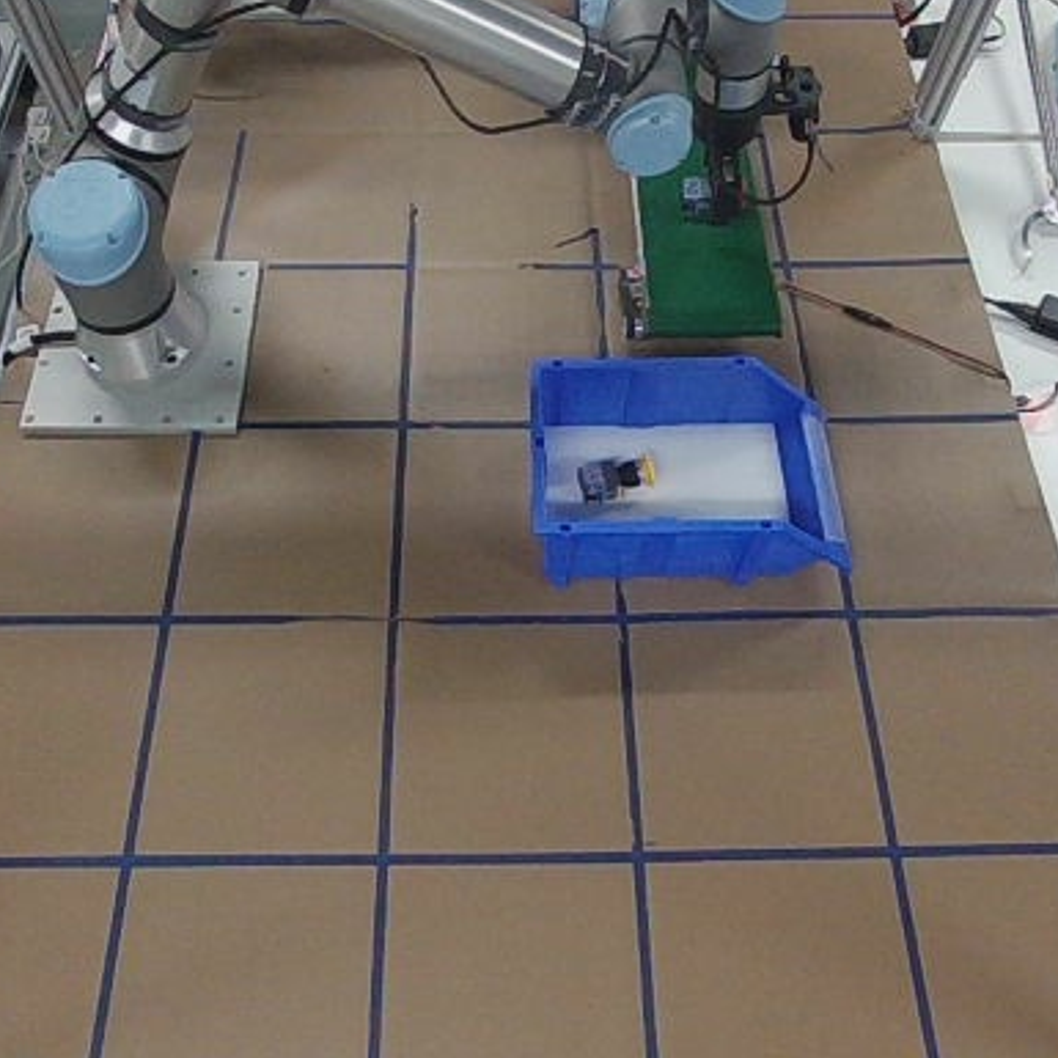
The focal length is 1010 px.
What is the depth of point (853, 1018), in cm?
87.5
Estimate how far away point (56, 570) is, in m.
1.092
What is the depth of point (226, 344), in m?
1.225
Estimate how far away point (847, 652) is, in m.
1.039
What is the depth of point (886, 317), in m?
1.251
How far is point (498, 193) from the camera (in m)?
1.355
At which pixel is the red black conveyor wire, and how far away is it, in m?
(869, 317), 1.241 m
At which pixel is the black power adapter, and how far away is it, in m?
(1053, 317), 1.326 m
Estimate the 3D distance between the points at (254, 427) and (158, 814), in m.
0.438
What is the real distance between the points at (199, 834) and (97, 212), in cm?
62.1
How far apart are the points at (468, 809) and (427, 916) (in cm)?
10.1
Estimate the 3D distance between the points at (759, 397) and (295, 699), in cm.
58.3
